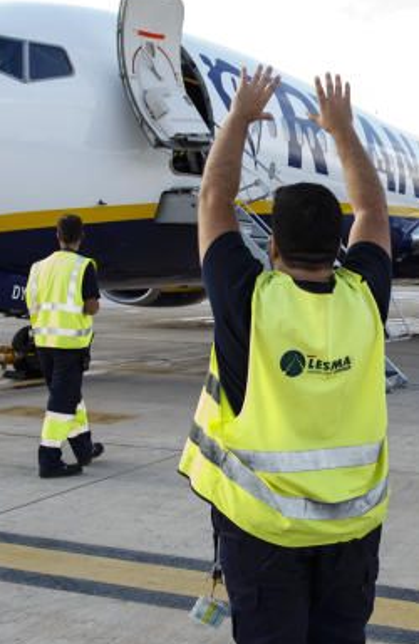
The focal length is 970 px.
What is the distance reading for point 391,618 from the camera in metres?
3.59

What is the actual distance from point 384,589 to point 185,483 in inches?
77.2

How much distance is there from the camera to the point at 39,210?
28.5 feet

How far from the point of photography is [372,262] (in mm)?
2510

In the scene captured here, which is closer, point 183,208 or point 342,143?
point 342,143

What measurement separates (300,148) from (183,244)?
2443 mm

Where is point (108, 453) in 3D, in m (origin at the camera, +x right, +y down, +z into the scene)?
(-0.69, 0.90, 6.63)

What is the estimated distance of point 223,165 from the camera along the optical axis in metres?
2.41

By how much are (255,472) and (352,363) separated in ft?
1.13

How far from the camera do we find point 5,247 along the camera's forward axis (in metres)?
8.62

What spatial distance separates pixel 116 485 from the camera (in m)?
5.65

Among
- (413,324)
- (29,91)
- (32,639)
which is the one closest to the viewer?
(32,639)

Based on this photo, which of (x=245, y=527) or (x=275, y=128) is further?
(x=275, y=128)

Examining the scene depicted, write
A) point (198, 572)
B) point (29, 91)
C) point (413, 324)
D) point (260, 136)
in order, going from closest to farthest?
point (198, 572) < point (29, 91) < point (260, 136) < point (413, 324)

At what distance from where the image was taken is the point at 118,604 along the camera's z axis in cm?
371

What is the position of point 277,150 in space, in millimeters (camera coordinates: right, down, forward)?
(787, -1987, 11278)

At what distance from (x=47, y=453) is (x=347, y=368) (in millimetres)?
3845

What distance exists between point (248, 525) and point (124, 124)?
7.58 metres

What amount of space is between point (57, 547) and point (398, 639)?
1719mm

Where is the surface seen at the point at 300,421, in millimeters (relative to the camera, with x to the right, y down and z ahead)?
(213, 232, 2251)

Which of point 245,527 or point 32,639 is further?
point 32,639

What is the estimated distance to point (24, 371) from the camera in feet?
34.2

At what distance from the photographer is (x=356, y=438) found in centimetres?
235
